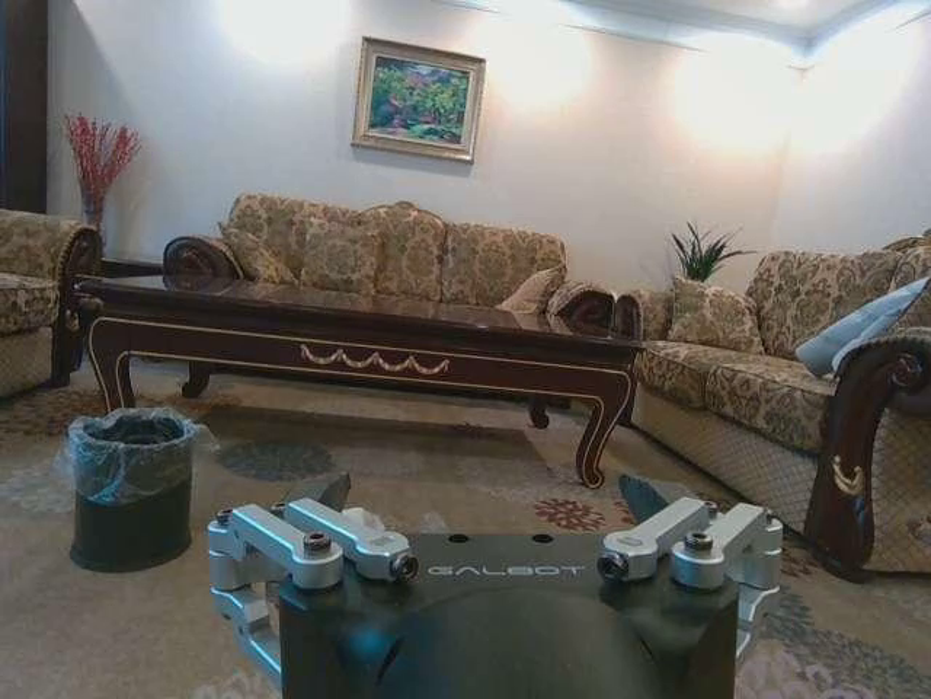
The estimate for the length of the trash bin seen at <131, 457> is 0.34 metres.
